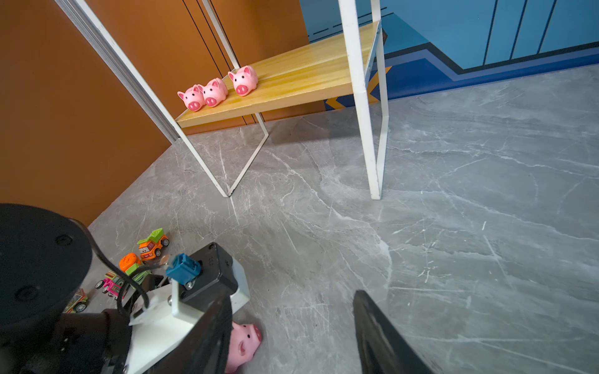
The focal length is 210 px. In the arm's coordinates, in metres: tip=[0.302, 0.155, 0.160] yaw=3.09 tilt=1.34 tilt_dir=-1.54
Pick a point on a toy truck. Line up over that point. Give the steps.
Toy truck: pixel (152, 244)
Going straight down, the gripper lands at: (349, 369)
Error right in the picture ≈ -0.299 m
Error up in the picture ≈ 0.173 m
Picture right, in the arm's axes = (cos(yaw), sin(yaw)) = (cos(3.09), sin(3.09)) = (-0.999, 0.052)
Picture up, in the arm's axes = (-sin(yaw), cos(yaw)) = (-0.052, -0.999)
Move = error right * picture right + error up * picture up = -0.299 * (-0.999, 0.052) + 0.173 * (-0.052, -0.999) = (0.290, -0.188) m
Goal = tip + move = (0.302, 0.155) + (0.290, -0.188) = (0.592, -0.033) m
Length of the move = sqrt(0.290^2 + (-0.188)^2) = 0.346 m
Lined up already (within 0.02 m)? 0.346 >= 0.02, so no
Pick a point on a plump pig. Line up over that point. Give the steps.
Plump pig: pixel (192, 96)
Going straight down, the gripper lands at: (349, 369)
Error right in the picture ≈ -0.142 m
Error up in the picture ≈ 0.278 m
Picture right, in the arm's axes = (cos(yaw), sin(yaw)) = (cos(3.09), sin(3.09)) = (-0.999, 0.052)
Picture up, in the arm's axes = (-sin(yaw), cos(yaw)) = (-0.052, -0.999)
Move = error right * picture right + error up * picture up = -0.142 * (-0.999, 0.052) + 0.278 * (-0.052, -0.999) = (0.127, -0.285) m
Goal = tip + move = (0.302, 0.155) + (0.127, -0.285) = (0.429, -0.130) m
Length of the move = sqrt(0.127^2 + (-0.285)^2) = 0.312 m
Lined up already (within 0.02 m)? 0.312 >= 0.02, so no
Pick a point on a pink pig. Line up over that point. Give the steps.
Pink pig: pixel (244, 78)
Going straight down, the gripper lands at: (349, 369)
Error right in the picture ≈ -0.050 m
Error up in the picture ≈ 0.256 m
Picture right, in the arm's axes = (cos(yaw), sin(yaw)) = (cos(3.09), sin(3.09)) = (-0.999, 0.052)
Picture up, in the arm's axes = (-sin(yaw), cos(yaw)) = (-0.052, -0.999)
Move = error right * picture right + error up * picture up = -0.050 * (-0.999, 0.052) + 0.256 * (-0.052, -0.999) = (0.037, -0.258) m
Goal = tip + move = (0.302, 0.155) + (0.037, -0.258) = (0.339, -0.103) m
Length of the move = sqrt(0.037^2 + (-0.258)^2) = 0.261 m
Lined up already (within 0.02 m)? 0.261 >= 0.02, so no
